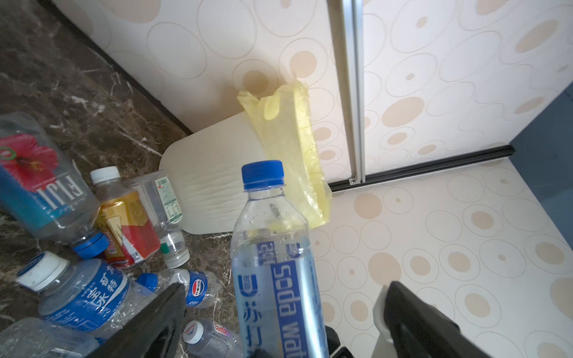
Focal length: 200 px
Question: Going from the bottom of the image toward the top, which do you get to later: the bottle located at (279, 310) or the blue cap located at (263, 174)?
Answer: the blue cap

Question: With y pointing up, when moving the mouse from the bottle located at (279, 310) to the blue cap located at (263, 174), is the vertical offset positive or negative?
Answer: positive

